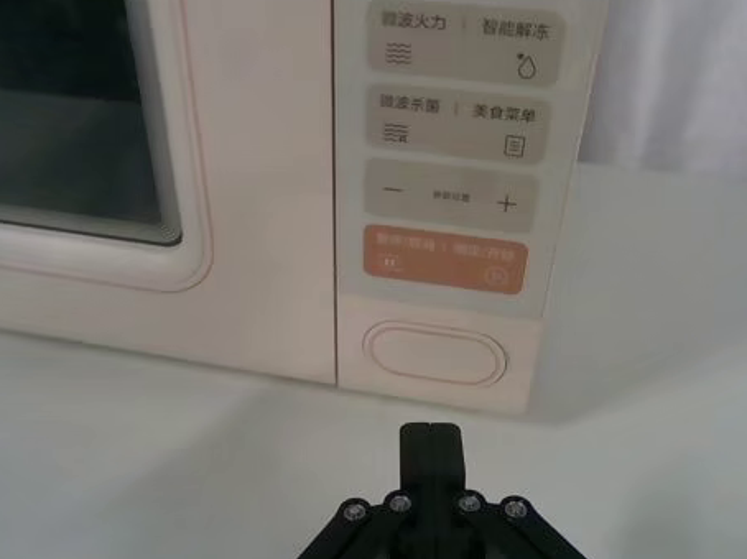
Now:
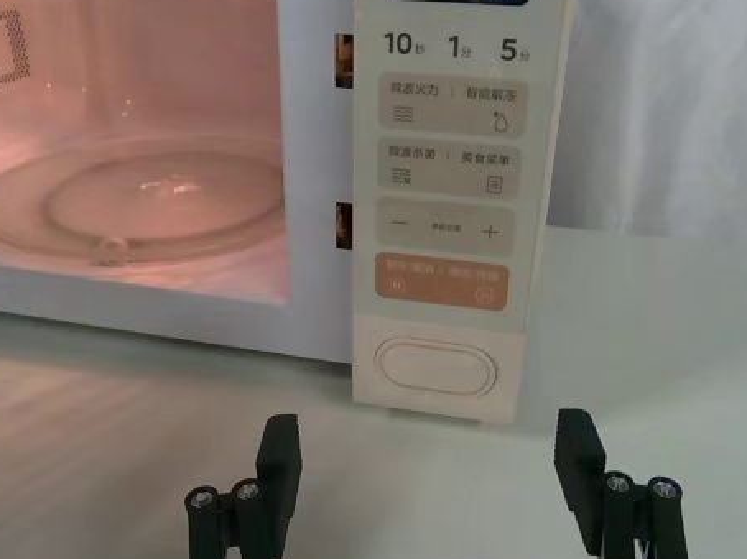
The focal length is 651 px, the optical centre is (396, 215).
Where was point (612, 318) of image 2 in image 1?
[629, 272]
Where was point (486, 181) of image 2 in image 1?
[503, 141]
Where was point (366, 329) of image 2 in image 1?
[352, 311]
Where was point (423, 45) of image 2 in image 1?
out of view
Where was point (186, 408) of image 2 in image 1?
[146, 392]
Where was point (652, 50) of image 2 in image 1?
out of view
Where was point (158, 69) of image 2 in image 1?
out of view
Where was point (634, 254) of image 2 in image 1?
[651, 193]
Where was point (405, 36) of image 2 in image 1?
out of view
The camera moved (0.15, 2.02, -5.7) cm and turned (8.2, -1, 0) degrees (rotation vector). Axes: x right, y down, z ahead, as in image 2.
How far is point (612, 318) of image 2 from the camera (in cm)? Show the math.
In image 1: (629, 272)
Lens distortion: small
Corrected for the turn = (629, 272) rotated by (-8.2, 1, 0) degrees = (648, 368)
Parallax in y = 368 - 318 = 50 px
Pixels from centre = 368 - 215 = 153 px
Depth = (focal length × move down - pixels from centre × move ahead) / parallax = (651 × 2.02 - 153 × (-5.7)) / 50 = (1315.02 - (-872.1)) / 50 = 2187.12 / 50 = 43.7 cm
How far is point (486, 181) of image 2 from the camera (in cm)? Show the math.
In image 1: (503, 141)
Lens distortion: small
Corrected for the turn = (503, 141) rotated by (-8.2, 1, 0) degrees = (514, 234)
Parallax in y = 234 - 181 = 53 px
Pixels from centre = 234 - 215 = 19 px
Depth = (focal length × move down - pixels from centre × move ahead) / parallax = (651 × 2.02 - 19 × (-5.7)) / 53 = (1315.02 - (-108.3)) / 53 = 1423.32 / 53 = 26.9 cm
